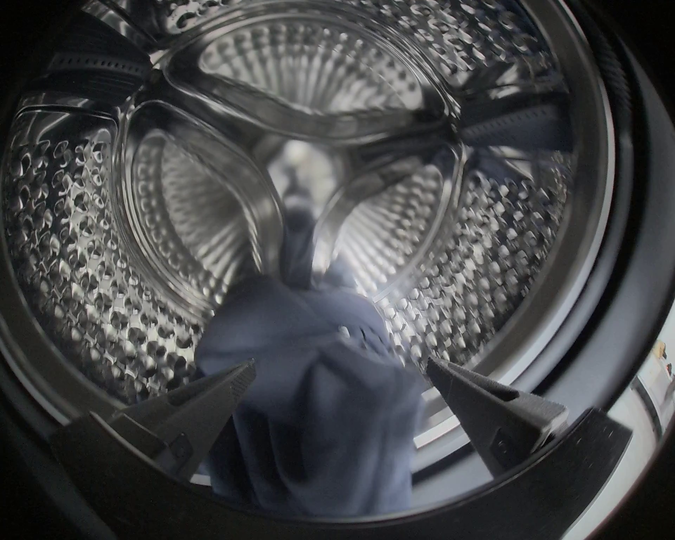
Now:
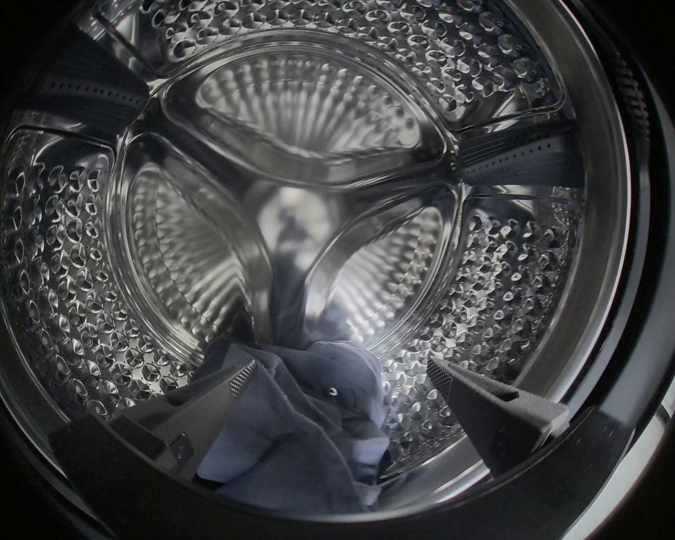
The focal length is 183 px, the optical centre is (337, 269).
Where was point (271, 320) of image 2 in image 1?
[281, 274]
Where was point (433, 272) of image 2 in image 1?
[433, 228]
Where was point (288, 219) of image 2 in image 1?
[292, 174]
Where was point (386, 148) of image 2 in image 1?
[388, 109]
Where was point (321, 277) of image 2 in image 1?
[325, 233]
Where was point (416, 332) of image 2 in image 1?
[417, 284]
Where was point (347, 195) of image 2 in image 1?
[352, 152]
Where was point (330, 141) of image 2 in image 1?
[333, 101]
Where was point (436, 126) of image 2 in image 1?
[438, 89]
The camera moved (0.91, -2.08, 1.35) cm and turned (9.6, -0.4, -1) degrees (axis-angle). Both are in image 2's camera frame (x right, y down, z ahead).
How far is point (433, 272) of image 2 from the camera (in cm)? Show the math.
Same point in image 1: (433, 228)
Lens distortion: too large to triangulate
Depth ≈ 27.6 cm
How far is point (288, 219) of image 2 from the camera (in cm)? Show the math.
Same point in image 1: (292, 174)
Lens distortion: too large to triangulate
Depth ≈ 19.4 cm
